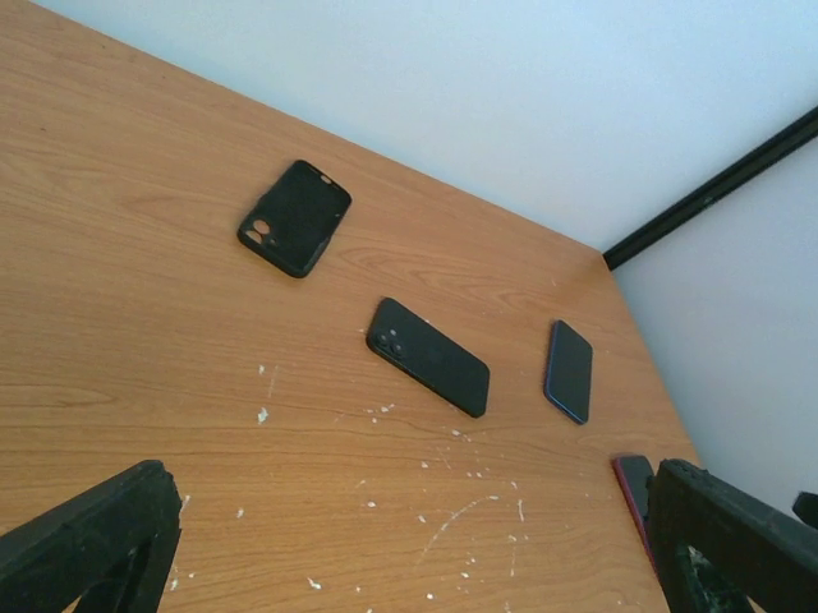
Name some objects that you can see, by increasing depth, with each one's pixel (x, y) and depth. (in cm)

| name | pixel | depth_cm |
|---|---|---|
| black phone case | [290, 226] | 48.1 |
| black smartphone | [395, 333] | 49.1 |
| black smartphone | [633, 473] | 61.0 |
| black smartphone | [568, 382] | 62.9 |

